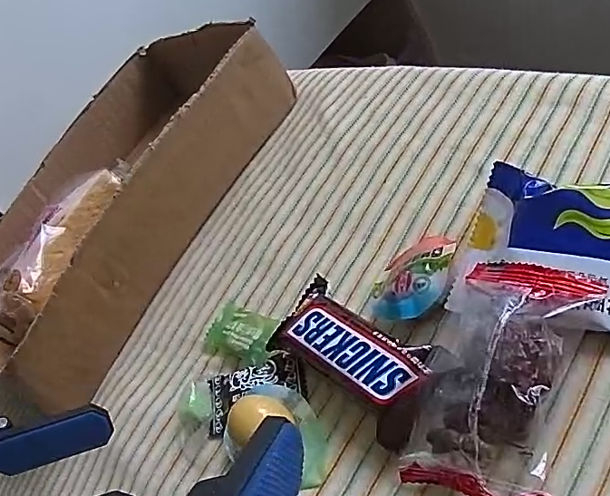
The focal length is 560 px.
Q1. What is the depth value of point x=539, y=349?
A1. roughly 0.155 m

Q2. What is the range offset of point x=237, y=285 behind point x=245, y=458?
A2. roughly 0.186 m

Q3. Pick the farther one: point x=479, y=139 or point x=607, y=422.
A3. point x=479, y=139

